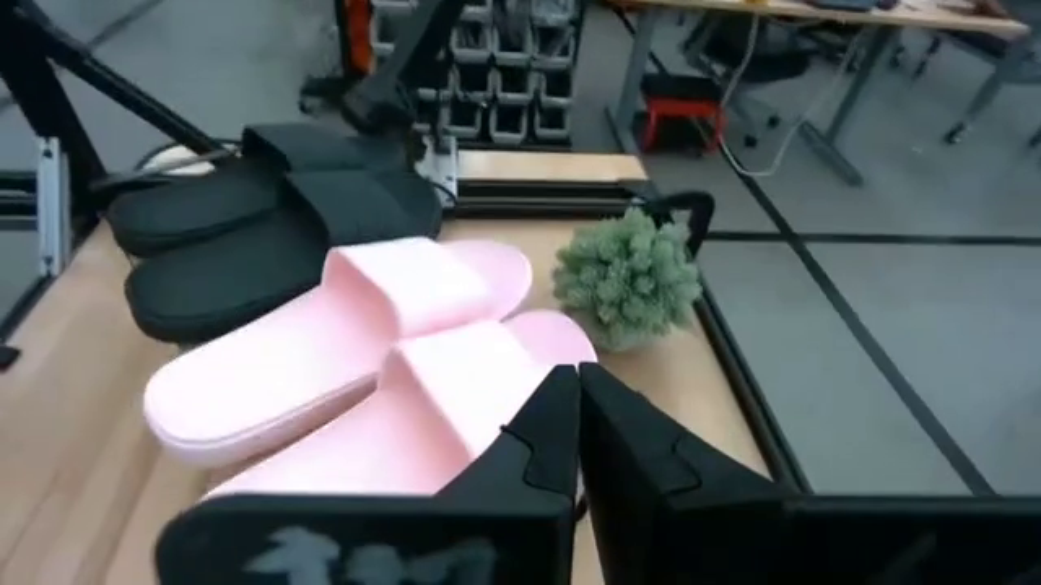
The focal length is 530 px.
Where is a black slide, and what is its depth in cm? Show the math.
Pixel: (171, 216)
Edge pixels: (111, 224), (358, 136)
Span in the image = √((358 - 111)² + (224 - 136)²) = 262 px
Physical span ≈ 19.8 cm
Depth = focal length × physical span / span in the image = 530 × 19.8 / 262 = 40.1 cm
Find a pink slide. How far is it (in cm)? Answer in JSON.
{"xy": [257, 387], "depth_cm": 28.8}
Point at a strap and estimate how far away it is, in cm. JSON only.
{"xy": [435, 291], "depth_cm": 32.2}
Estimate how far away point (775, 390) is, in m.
1.633
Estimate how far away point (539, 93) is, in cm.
222.5
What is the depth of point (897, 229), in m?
2.356
